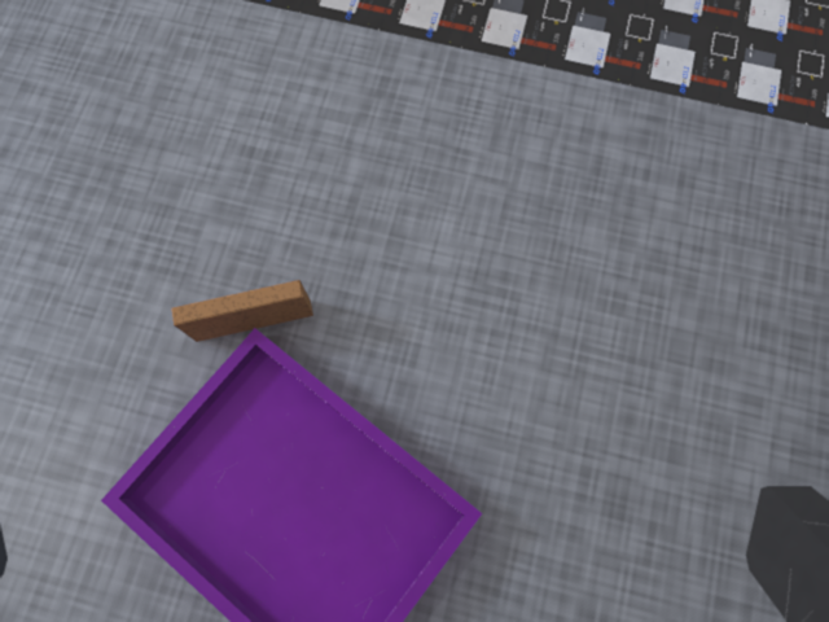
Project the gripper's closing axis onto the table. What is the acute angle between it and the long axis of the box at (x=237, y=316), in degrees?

13

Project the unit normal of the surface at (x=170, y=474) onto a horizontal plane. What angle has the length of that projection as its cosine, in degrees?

90

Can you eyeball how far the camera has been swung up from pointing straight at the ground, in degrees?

16

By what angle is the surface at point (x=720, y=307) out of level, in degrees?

0

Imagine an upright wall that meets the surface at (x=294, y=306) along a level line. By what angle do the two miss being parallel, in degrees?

0

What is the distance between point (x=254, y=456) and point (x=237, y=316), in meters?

0.08

